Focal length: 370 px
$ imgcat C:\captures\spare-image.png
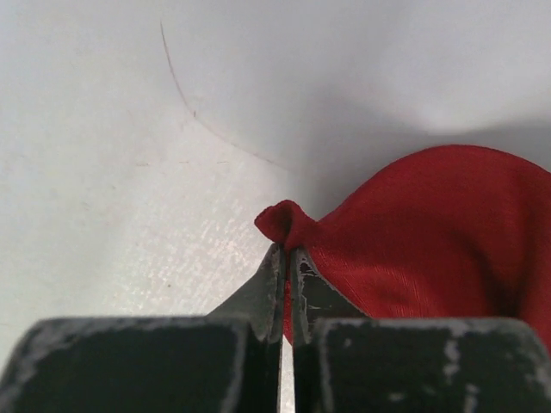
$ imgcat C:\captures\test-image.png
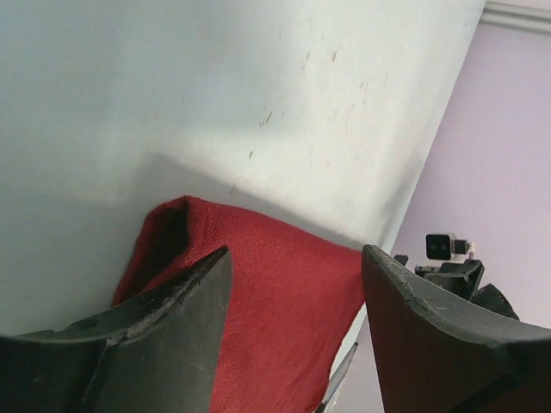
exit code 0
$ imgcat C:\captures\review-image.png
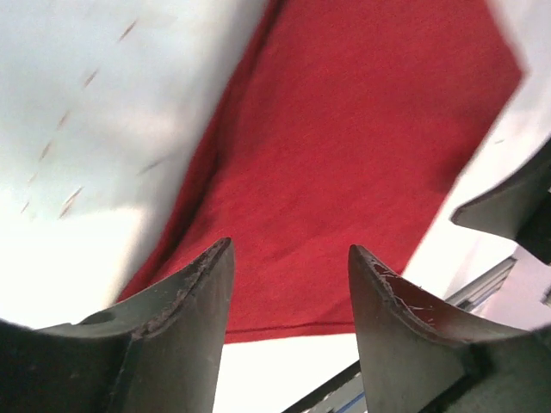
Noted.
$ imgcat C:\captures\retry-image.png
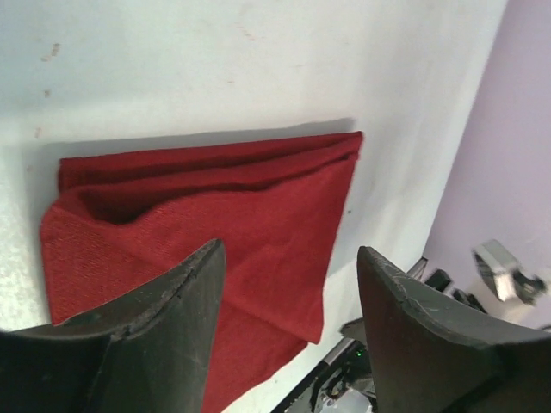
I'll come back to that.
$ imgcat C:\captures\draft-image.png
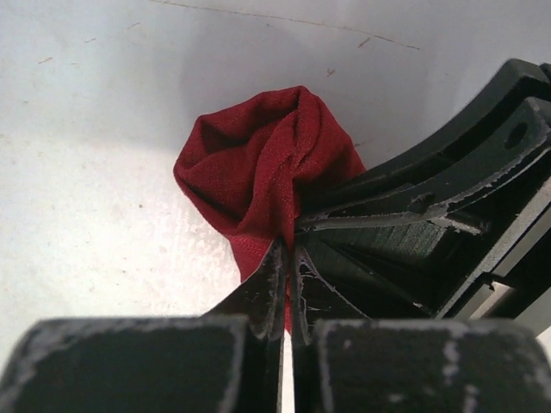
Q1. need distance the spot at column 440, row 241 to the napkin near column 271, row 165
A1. 0.066 m

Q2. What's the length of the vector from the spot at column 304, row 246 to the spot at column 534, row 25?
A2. 0.158 m

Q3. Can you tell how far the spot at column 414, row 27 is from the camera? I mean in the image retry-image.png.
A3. 0.338 m

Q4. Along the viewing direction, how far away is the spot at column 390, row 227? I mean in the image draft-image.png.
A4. 0.129 m

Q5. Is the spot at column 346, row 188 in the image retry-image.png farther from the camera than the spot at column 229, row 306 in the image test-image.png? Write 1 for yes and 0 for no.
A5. 1

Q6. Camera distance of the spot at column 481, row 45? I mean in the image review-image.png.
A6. 0.241 m

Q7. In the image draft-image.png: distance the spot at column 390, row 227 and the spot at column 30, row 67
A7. 0.145 m

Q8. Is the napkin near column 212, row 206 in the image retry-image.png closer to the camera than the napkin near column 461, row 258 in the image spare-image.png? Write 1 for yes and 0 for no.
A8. 0

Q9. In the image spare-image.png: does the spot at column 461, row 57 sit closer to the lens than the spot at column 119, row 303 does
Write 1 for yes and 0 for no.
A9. 1

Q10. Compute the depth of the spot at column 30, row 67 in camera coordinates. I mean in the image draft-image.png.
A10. 0.141 m

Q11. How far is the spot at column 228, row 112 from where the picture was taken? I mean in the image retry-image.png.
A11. 0.211 m

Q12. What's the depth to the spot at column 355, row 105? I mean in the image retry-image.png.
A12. 0.311 m

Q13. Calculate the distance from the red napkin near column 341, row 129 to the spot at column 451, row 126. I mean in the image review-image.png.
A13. 0.120 m

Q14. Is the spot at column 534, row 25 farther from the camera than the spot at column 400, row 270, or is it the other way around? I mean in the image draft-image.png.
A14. the spot at column 534, row 25

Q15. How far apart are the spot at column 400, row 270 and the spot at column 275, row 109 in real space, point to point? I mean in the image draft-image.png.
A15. 0.079 m

